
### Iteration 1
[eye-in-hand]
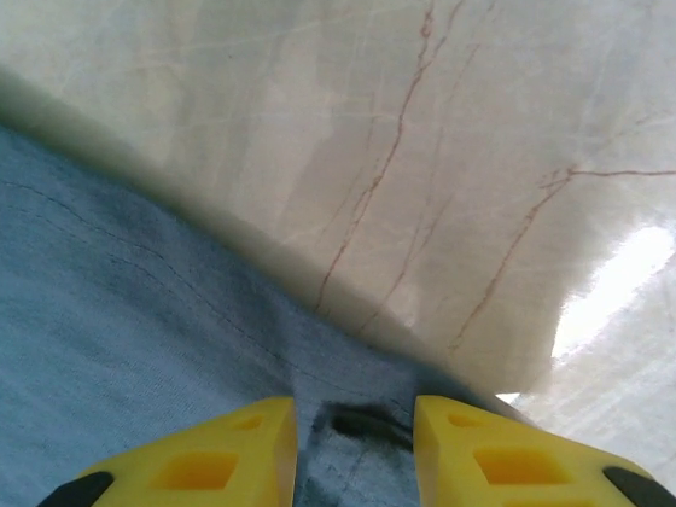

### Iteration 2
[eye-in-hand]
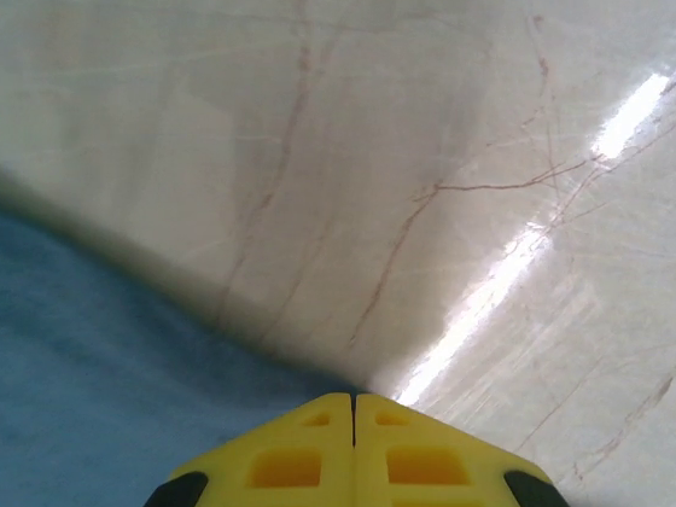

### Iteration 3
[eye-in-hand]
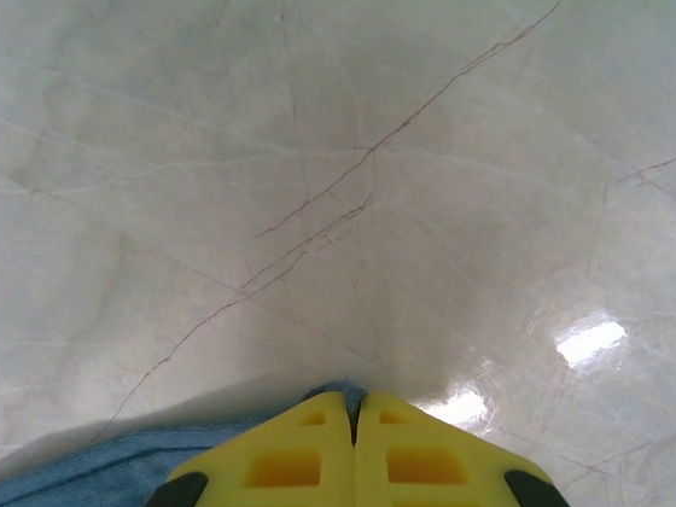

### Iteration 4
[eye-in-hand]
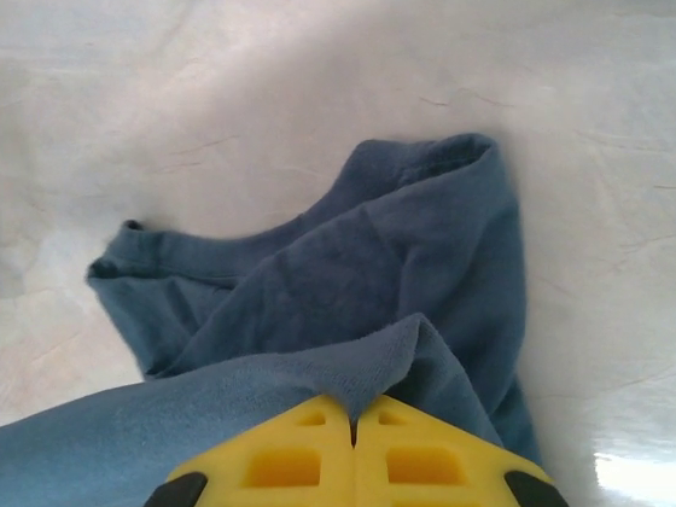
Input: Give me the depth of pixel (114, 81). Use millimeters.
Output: Approx. 240 millimeters
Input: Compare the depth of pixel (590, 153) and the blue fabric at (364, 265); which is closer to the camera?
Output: Pixel (590, 153)
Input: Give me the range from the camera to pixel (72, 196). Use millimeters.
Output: Approx. 291 millimeters
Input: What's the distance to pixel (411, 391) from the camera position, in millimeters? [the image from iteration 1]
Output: Approx. 89 millimeters
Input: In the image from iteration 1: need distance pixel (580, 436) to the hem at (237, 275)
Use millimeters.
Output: Approx. 74 millimeters
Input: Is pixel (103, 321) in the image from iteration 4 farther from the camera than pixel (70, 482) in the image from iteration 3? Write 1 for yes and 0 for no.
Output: 1
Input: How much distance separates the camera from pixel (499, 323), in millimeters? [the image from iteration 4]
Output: Approx. 151 millimeters
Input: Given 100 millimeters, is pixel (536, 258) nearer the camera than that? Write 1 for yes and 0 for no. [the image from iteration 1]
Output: 1
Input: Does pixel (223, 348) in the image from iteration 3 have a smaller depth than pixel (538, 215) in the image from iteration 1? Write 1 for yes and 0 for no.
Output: 0
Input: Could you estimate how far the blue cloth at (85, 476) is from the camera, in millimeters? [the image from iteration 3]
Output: Approx. 107 millimeters
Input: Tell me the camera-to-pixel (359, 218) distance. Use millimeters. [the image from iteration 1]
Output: Approx. 80 millimeters
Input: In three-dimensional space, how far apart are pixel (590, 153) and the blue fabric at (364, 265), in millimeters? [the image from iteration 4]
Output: Approx. 81 millimeters
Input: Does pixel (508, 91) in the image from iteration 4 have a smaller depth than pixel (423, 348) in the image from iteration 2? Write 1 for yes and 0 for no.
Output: 0
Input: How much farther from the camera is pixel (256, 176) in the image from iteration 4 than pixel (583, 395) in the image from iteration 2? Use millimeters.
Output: 105 millimeters
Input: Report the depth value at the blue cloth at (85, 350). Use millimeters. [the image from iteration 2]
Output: Approx. 100 millimeters
